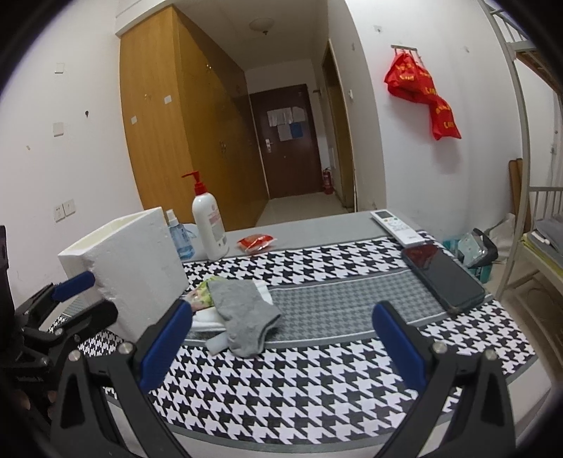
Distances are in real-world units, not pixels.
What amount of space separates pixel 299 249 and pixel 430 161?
127.1 cm

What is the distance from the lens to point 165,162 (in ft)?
4.512

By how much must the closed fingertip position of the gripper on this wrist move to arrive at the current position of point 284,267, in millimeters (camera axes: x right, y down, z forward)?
(4, 15, 260)

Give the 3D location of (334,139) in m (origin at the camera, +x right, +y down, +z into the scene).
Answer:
(0.710, -1.346, 2.630)

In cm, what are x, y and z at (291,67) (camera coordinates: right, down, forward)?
(16.8, -307.0, 295.3)

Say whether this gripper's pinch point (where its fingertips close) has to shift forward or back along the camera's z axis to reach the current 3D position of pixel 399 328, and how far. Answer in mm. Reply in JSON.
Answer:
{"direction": "back", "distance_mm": 49}

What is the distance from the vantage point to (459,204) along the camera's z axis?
3.893 feet

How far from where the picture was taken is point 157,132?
1273 mm

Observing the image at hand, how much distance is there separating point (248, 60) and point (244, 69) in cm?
42.8

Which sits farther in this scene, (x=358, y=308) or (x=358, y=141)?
(x=358, y=141)

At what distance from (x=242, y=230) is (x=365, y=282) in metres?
0.391

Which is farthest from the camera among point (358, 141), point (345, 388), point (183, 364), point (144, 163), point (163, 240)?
point (358, 141)

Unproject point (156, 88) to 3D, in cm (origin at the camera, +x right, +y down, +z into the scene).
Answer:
(-94.3, -113.4, 111.4)

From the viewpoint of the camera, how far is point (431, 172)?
1.132 metres

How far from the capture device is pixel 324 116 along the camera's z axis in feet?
10.142

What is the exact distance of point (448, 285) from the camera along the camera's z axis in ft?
0.757

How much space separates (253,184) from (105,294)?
294.1cm

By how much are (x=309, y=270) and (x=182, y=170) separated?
1.403 metres

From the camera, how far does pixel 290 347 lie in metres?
0.227

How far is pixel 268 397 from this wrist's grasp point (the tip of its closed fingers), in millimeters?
126

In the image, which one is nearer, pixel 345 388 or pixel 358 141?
pixel 345 388

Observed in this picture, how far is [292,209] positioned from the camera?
3.228 metres

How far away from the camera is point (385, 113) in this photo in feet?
3.375

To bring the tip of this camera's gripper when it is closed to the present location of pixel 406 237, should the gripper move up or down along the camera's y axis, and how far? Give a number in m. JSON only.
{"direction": "up", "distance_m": 0.040}

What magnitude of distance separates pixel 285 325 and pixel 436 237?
1568mm

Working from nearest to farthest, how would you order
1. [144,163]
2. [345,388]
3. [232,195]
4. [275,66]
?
[345,388] < [144,163] < [232,195] < [275,66]

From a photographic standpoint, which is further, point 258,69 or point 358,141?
point 258,69
